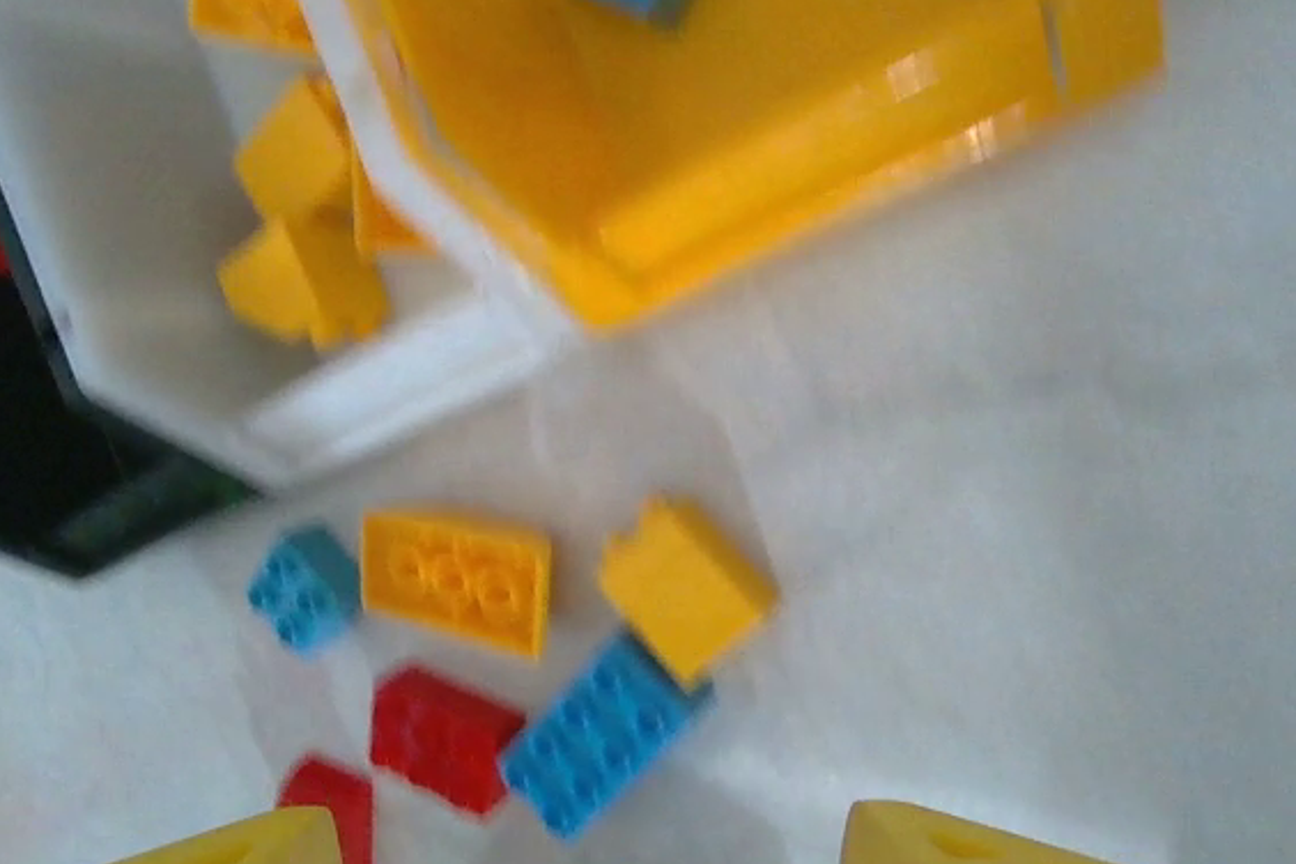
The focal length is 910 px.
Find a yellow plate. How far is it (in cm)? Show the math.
Pixel: (456, 580)
Edge pixels: (442, 631), (470, 520)
Span in the image = √((470 − 442)² + (631 − 520)²) = 114 px
Real span ≈ 3.6 cm
Depth = focal length × real span ÷ span in the image = 910 × 3.6 ÷ 114 = 28.7 cm
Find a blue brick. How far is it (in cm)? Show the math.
Pixel: (603, 734)
Edge pixels: (561, 694), (642, 771)
Span in the image = √((642 − 561)² + (771 − 694)²) = 112 px
Real span ≈ 3.1 cm
Depth = focal length × real span ÷ span in the image = 910 × 3.1 ÷ 112 = 25.2 cm
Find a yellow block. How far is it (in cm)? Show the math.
Pixel: (685, 587)
Edge pixels: (628, 533), (739, 643)
Span in the image = √((739 − 628)² + (643 − 533)²) = 156 px
Real span ≈ 4.0 cm
Depth = focal length × real span ÷ span in the image = 910 × 4.0 ÷ 156 = 23.3 cm
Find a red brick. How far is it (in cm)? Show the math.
Pixel: (444, 734)
Edge pixels: (420, 789), (464, 685)
Span in the image = √((464 − 420)² + (789 − 685)²) = 113 px
Real span ≈ 3.6 cm
Depth = focal length × real span ÷ span in the image = 910 × 3.6 ÷ 113 = 29.0 cm
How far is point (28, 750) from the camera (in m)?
0.449
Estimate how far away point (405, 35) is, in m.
0.171
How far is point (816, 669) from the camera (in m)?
0.240
